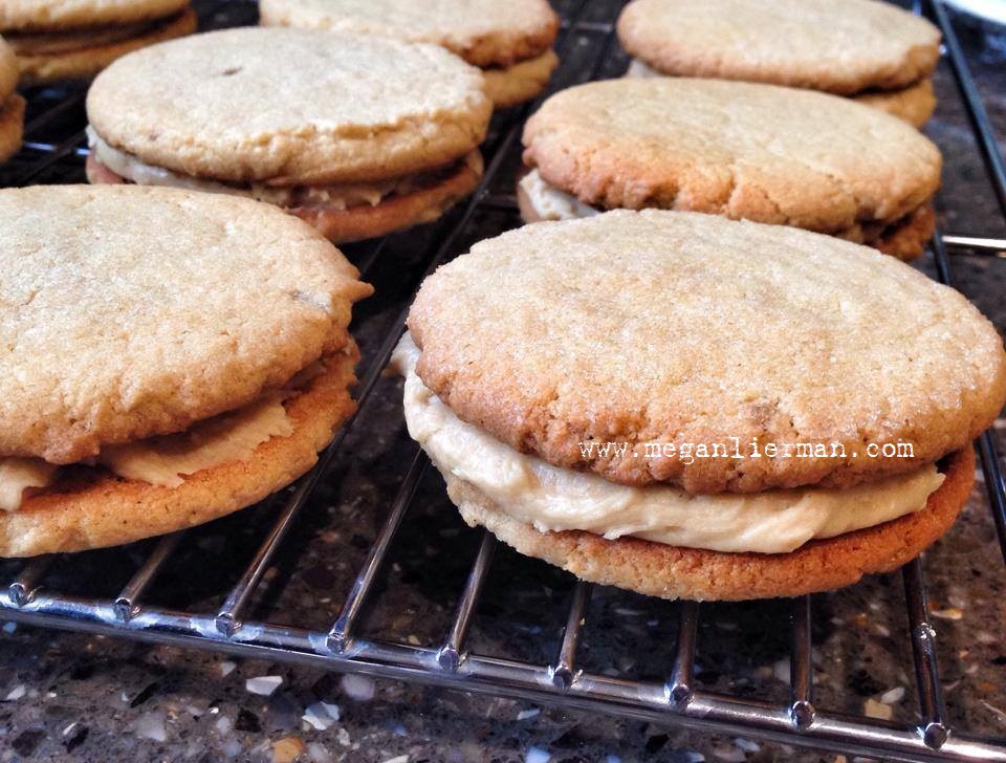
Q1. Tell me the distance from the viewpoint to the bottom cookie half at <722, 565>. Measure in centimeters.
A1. The bottom cookie half at <722, 565> sits about 20.1 cm away.

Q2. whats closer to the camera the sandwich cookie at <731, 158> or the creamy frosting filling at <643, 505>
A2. the creamy frosting filling

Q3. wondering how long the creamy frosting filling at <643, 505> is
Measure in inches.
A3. Around 2.7 in long.

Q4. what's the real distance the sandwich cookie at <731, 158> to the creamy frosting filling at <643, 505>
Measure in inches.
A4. Estimated: 3.7 in.

